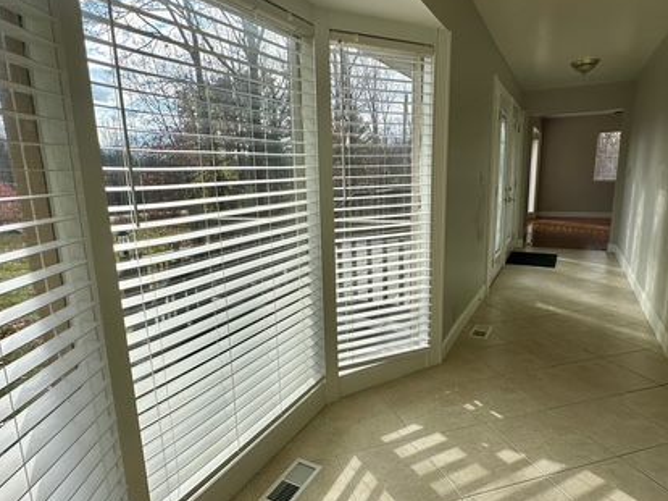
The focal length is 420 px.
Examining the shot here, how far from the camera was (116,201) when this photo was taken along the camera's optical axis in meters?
1.13

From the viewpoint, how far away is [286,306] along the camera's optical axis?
186 cm

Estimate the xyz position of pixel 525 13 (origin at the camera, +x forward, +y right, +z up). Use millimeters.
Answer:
(3169, 1424, 1752)

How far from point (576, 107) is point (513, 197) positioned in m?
1.58

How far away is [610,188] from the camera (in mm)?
9387

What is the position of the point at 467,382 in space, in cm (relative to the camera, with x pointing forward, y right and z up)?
(247, 79, -79)

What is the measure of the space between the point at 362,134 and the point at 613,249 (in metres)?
5.28

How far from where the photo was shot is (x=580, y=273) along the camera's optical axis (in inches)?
194

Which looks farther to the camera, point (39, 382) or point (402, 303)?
point (402, 303)

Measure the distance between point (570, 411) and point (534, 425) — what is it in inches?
10.4

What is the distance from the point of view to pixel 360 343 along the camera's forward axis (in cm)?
234

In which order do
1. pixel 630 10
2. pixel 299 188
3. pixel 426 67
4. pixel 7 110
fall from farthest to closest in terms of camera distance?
pixel 630 10, pixel 426 67, pixel 299 188, pixel 7 110

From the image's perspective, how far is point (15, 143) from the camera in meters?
0.86

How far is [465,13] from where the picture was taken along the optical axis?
2.73 metres

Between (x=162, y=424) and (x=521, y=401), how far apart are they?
1.85m

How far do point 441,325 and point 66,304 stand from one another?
2166 millimetres

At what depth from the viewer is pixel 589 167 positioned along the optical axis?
951cm

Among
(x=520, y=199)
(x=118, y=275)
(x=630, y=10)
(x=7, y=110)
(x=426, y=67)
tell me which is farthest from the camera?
(x=520, y=199)

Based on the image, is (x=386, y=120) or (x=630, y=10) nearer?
(x=386, y=120)

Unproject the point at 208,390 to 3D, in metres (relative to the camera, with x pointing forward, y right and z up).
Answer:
(1.47, -0.44, -0.50)

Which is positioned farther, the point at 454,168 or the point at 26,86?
the point at 454,168

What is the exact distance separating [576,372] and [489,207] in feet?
5.73

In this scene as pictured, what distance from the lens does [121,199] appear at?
3.73 feet
